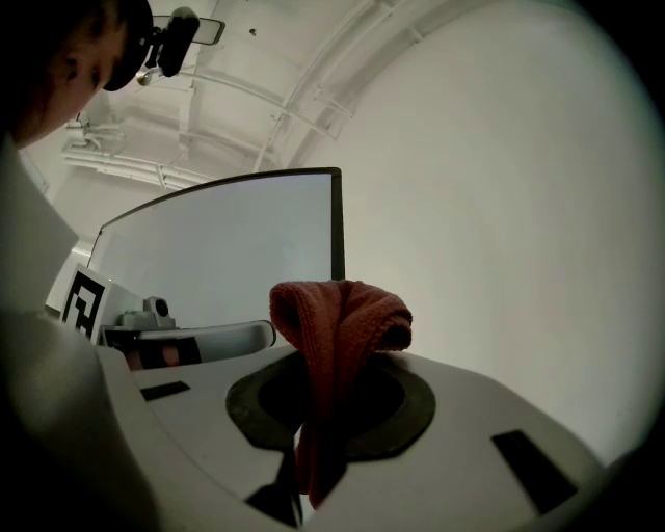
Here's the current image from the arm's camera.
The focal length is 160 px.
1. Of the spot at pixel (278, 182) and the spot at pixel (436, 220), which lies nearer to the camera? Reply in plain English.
It's the spot at pixel (278, 182).
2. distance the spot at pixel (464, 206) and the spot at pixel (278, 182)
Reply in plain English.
Best guess: 21.1 inches.
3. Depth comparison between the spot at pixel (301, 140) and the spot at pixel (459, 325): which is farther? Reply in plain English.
The spot at pixel (301, 140), I'd say.
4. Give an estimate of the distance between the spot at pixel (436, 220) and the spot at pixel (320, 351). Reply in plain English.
That's roughly 22.3 inches.
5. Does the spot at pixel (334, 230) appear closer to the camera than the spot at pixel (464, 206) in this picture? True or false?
True.
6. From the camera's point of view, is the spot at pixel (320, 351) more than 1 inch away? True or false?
True.
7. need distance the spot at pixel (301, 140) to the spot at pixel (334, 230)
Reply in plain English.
roughly 81.5 inches
